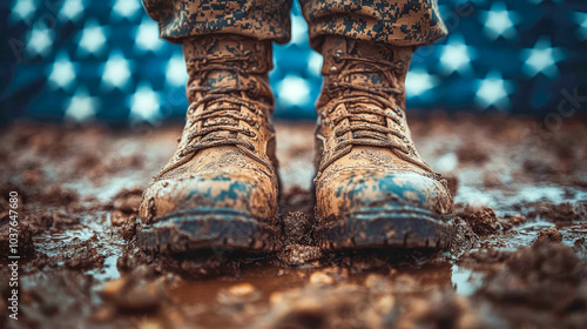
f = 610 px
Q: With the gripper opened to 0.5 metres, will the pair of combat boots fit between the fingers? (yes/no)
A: Yes.
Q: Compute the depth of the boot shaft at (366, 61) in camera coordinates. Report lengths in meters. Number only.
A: 0.60
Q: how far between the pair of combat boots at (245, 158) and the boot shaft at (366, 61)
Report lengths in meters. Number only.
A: 0.16
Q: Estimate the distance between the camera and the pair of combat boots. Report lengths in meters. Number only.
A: 0.54
